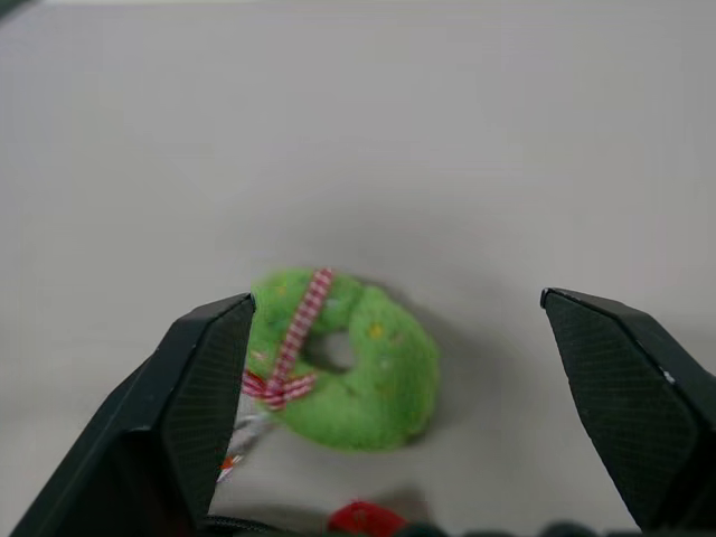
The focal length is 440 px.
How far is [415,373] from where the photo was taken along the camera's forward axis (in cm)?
14.7

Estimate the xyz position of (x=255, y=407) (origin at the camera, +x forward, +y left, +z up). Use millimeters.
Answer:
(173, 38, -55)

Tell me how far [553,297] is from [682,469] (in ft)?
0.152

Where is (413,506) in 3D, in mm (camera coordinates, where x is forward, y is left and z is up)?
(143, -20, -77)

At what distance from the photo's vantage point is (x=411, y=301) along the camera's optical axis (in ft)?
0.588

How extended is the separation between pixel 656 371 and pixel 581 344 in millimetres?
22

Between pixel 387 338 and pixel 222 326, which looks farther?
pixel 387 338

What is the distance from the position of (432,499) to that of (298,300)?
0.267 feet

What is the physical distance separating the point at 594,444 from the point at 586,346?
1.8 centimetres

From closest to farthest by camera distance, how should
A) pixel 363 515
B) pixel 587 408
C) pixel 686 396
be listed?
pixel 686 396
pixel 587 408
pixel 363 515

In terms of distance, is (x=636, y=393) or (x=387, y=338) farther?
(x=387, y=338)

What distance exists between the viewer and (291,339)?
159 millimetres

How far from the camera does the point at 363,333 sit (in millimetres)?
156

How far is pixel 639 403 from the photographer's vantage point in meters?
0.069

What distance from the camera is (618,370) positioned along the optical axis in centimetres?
7.5

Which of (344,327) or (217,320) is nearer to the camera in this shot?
(217,320)

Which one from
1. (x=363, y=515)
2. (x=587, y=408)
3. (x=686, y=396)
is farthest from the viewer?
(x=363, y=515)

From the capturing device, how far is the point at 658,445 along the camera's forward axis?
0.215ft

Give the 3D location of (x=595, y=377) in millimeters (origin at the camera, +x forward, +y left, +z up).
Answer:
(82, -46, -21)

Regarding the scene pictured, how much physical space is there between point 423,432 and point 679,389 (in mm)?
104

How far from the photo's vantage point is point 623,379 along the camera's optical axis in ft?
0.241

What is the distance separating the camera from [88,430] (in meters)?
0.061

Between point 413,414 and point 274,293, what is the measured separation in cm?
6.8
